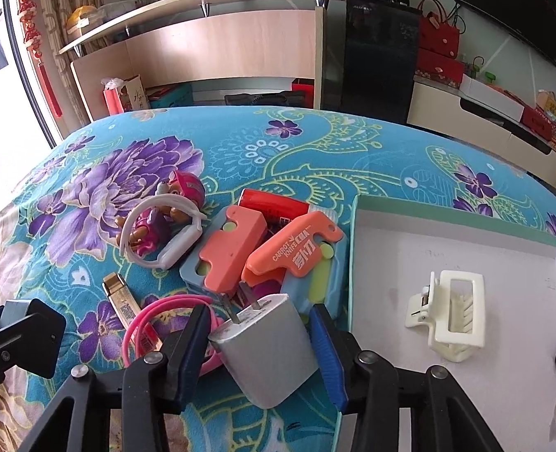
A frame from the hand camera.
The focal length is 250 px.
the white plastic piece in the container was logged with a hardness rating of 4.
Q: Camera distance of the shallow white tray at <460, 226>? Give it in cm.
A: 17.2
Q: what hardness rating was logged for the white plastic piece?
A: a rating of 4
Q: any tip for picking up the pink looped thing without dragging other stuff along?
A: lift it slowly straight up, since other items are lying against it and could get caught.
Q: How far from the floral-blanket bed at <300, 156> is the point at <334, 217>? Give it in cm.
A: 9.7
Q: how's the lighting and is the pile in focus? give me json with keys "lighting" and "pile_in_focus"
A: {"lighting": "bright, daylight-like", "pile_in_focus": true}
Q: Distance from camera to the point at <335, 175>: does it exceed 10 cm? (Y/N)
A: Y
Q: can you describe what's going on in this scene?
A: a pile of small colorful items sits on a blue floral cloth, next to a shallow white container holding one white plastic piece. black gripper fingers reach in from the bottom, around a silvery cube-shaped object. there are shelves and red items in the background.
